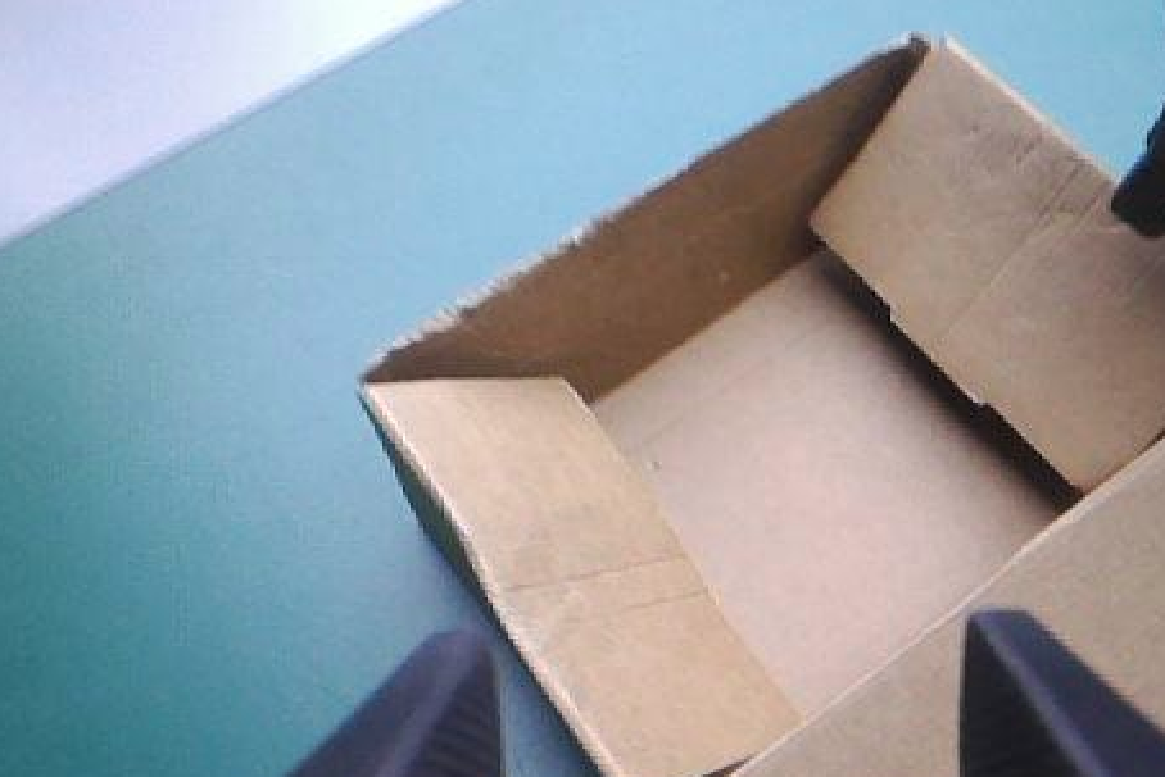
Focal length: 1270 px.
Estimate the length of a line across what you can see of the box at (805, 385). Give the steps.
Real size ≈ 26.3 cm
Opposite edges: (496, 612), (1101, 170)
Apparent size = sqrt((1101 - 496)^2 + (612 - 170)^2) = 749 px
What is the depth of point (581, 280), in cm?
47.3
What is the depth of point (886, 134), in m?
0.515
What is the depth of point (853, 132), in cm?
51.0
